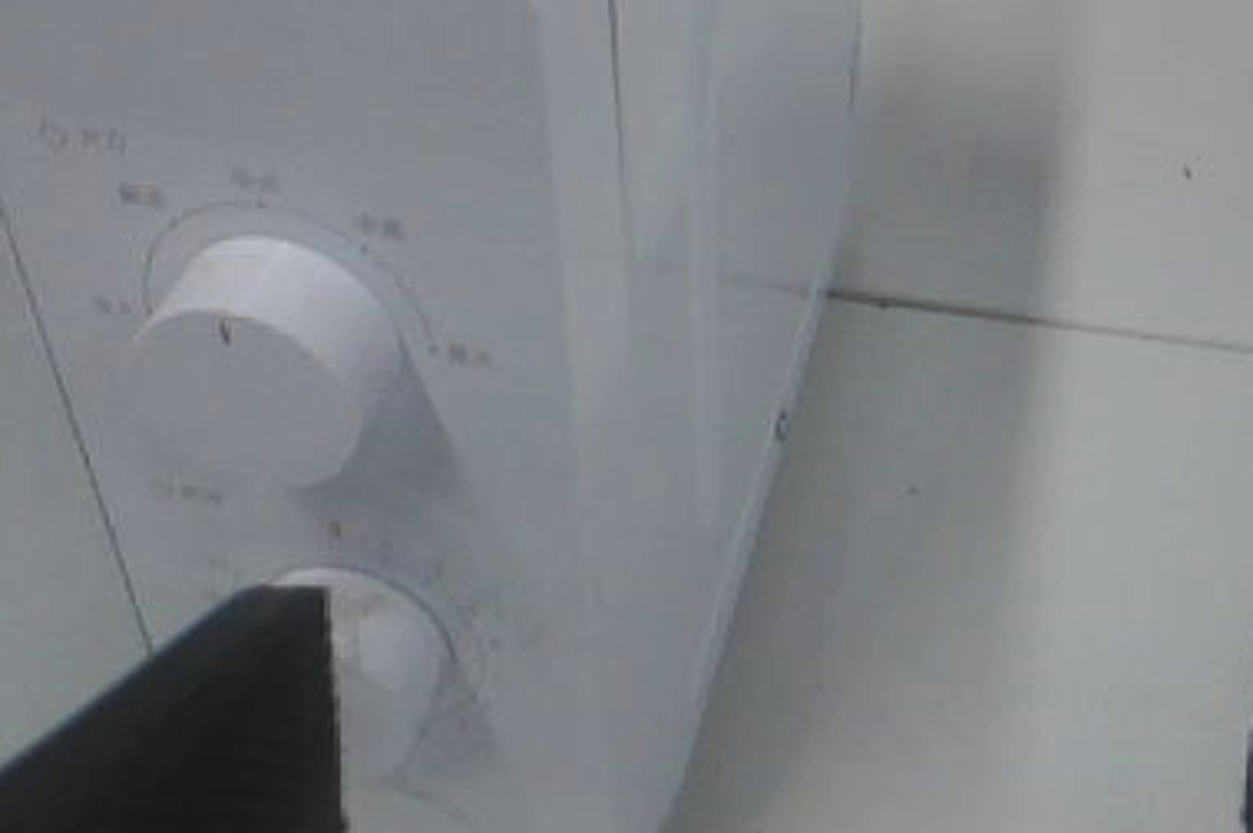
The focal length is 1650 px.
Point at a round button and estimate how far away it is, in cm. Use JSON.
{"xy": [266, 358], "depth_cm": 24.9}
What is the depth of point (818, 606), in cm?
45.9
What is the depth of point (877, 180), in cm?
62.1
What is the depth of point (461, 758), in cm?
32.8
